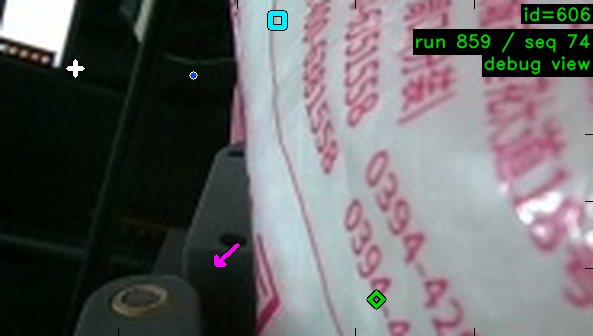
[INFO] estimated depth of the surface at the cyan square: 9.3 cm.
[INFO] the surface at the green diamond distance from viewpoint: 6.7 cm.
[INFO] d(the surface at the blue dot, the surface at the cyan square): 187.6 cm.
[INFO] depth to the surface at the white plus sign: 169.0 cm.
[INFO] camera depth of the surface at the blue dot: 193.4 cm.
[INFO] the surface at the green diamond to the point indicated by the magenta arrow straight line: 3.4 cm.
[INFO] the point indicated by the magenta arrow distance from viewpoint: 9.6 cm.
